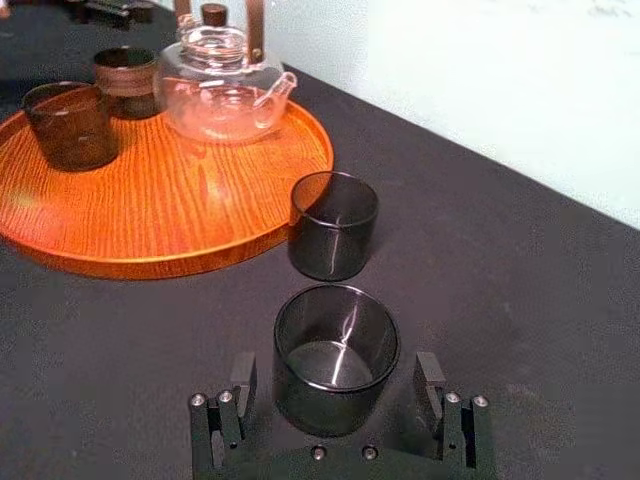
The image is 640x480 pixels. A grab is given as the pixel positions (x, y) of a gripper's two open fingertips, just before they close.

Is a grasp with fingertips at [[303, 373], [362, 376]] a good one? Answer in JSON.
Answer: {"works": false, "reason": "too_narrow"}

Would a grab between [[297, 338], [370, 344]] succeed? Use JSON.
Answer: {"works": false, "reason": "too_narrow"}

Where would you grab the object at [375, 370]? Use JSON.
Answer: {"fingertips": [[256, 340], [408, 375]]}

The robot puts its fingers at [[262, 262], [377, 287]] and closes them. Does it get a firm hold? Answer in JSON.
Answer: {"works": false, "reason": "slips"}

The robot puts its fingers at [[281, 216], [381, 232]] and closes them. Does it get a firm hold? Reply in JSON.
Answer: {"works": true}

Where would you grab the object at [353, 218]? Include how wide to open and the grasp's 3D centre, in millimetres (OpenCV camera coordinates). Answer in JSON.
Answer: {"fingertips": [[274, 220], [386, 236]], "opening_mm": 86, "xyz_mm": [6, -13, 302]}

